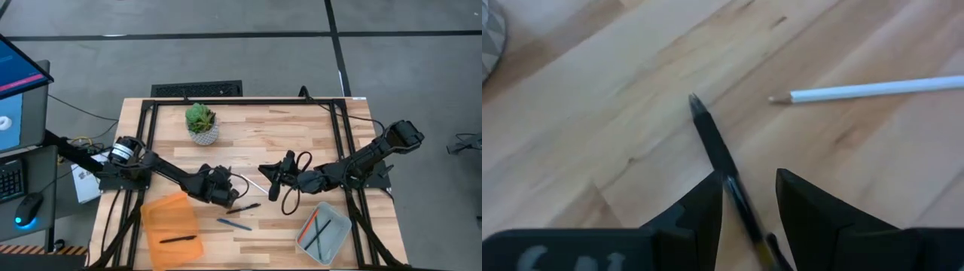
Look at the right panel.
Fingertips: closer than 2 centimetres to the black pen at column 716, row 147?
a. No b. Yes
a.
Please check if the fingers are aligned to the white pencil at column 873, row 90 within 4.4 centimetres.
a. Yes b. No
b.
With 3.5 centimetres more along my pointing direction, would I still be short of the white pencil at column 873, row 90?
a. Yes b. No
a.
